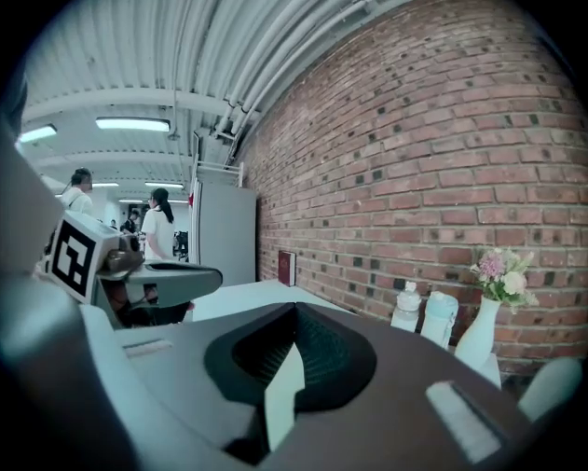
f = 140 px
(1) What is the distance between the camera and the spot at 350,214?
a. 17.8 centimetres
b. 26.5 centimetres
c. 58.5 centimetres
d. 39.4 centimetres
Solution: c
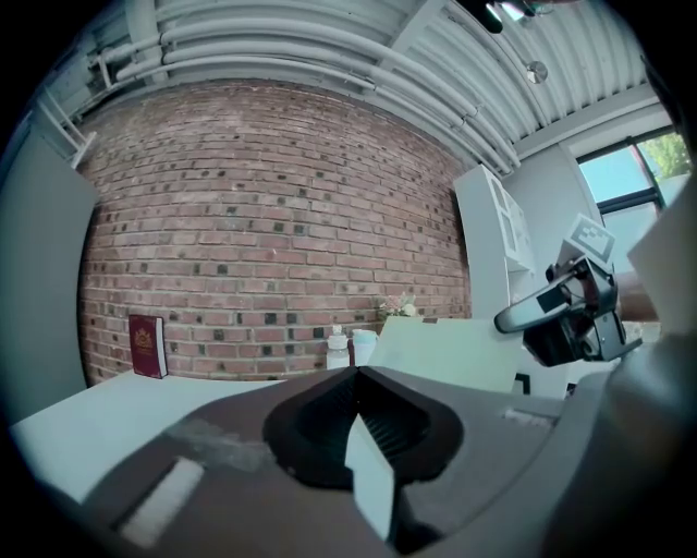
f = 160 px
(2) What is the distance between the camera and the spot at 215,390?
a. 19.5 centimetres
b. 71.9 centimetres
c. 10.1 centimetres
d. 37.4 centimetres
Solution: d
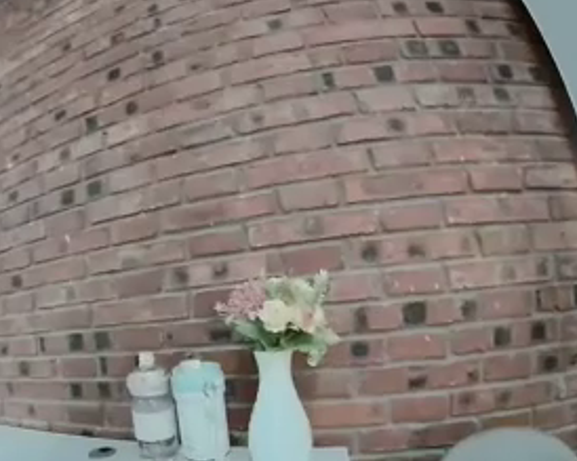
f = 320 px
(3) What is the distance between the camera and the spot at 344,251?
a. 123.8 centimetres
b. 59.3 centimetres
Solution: b
